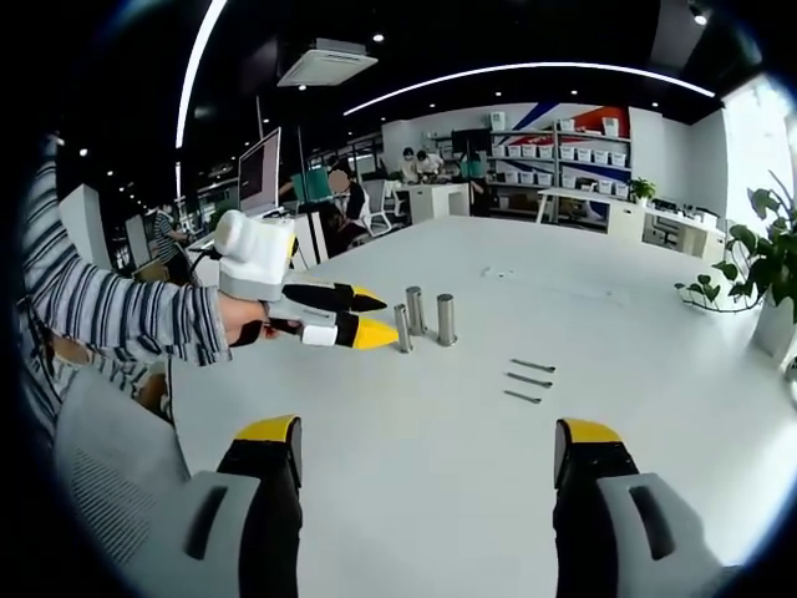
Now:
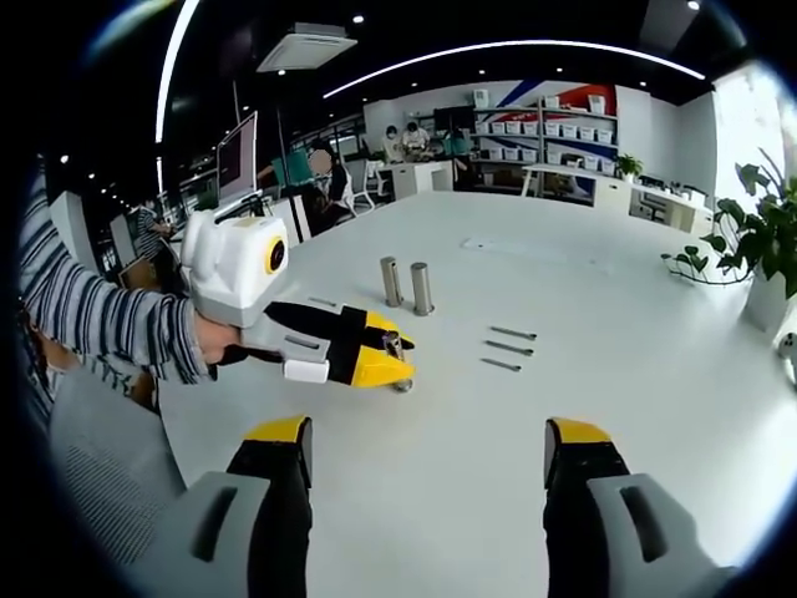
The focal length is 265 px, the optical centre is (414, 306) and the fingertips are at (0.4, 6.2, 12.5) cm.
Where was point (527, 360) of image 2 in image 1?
[546, 392]
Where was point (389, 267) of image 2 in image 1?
[414, 296]
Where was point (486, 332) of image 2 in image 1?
[507, 364]
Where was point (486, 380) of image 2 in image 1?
[506, 411]
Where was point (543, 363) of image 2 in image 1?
[561, 393]
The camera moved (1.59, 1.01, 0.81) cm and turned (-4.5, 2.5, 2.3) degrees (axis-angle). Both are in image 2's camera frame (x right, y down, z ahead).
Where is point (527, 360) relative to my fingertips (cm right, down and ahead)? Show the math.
Match in image 1: (546, 392)
Lens distortion: too large to triangulate
Estimated depth ≈ 24.5 cm
Right of the camera ≈ 11.3 cm
Down from the camera ≈ 5.5 cm
From the fingertips = (right, down, depth) − fingertips = (11.3, 5.5, 24.5) − (0.4, 6.2, 12.5) = (10.9, -0.7, 12.0) cm
Would the fingertips close on that exact spot? no
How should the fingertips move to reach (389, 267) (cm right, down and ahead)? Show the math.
Match in image 1: (414, 296)
Lens distortion: small
Without the rotation = (414, 296) rotated by (4.5, -2.5, -2.3) degrees = (402, 275)
Disparity in x = 402 − 389 = 13 px
Pixels from centre = 402 − 414 = -12 px
Depth = (focal length × move right − pixels from centre × move ahead) / disparity = (265 × 1.59 − (-12) × 0.81) / 13 = (421.35 − (-9.72)) / 13 = 431.07 / 13 = 33.2 cm
Right of the camera = (x − centre x) × depth / focal length = (389 − 414) × 33.2 / 265 = -3.1 cm
Down from the camera = (y − centre y) × depth / focal length = (267 − 306) × 33.2 / 265 = -4.9 cm
From the fingertips = (right, down, depth) − fingertips = (-3.1, -4.9, 33.2) − (0.4, 6.2, 12.5) = (-3.5, -11.1, 20.7) cm
Would the fingertips close on that exact spot? no
